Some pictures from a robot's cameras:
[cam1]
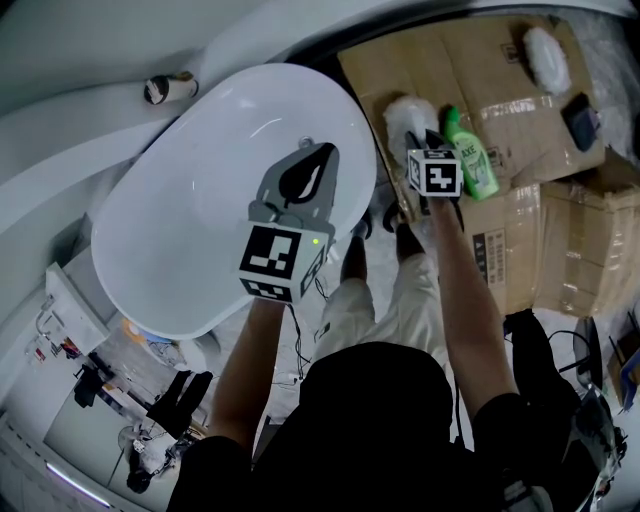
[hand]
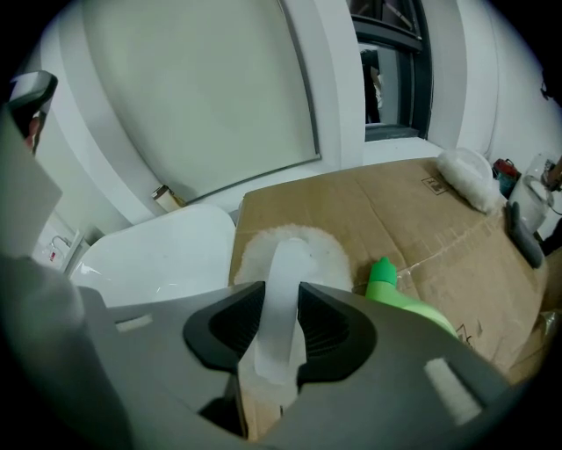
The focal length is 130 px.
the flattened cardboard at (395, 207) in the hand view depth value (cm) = 19.1
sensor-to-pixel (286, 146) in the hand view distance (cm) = 51.7
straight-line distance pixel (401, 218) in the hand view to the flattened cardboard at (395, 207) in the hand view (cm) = 2.4
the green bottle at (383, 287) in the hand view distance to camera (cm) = 11.3
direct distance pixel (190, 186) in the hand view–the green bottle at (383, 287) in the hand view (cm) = 78.6
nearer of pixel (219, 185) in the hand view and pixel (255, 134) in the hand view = pixel (255, 134) in the hand view
